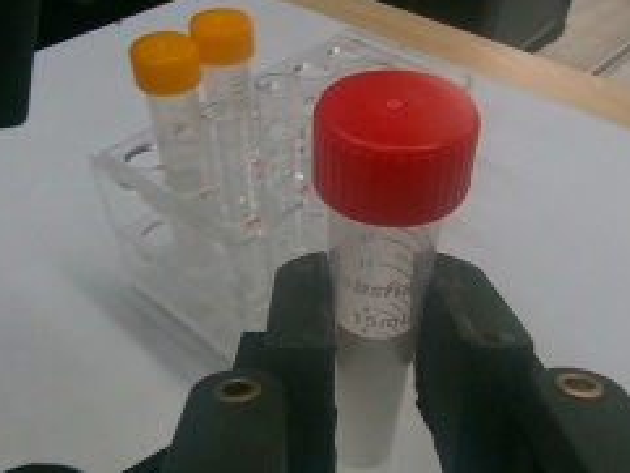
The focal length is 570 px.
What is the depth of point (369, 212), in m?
0.06
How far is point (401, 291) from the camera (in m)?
0.08
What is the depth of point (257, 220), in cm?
19.9
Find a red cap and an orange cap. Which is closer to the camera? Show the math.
Red cap: at (398, 118), depth ≈ 6.1 cm
Orange cap: at (163, 53), depth ≈ 17.0 cm
Compare the depths: 6.1 < 17.0
Answer: red cap
